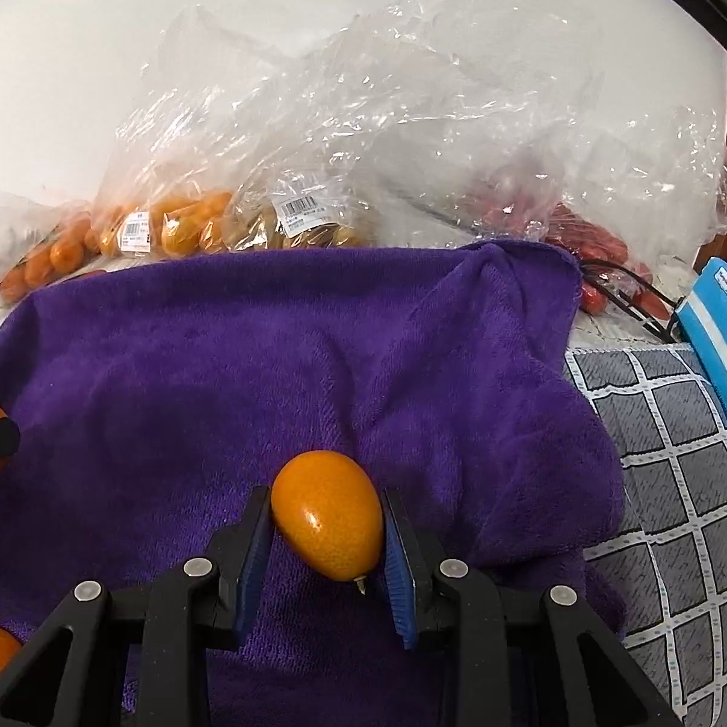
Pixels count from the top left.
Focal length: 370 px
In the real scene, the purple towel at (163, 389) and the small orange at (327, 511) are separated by 0.121 metres, point to point.
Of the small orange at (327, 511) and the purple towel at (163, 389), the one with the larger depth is the purple towel.
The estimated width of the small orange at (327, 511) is 0.030 metres.
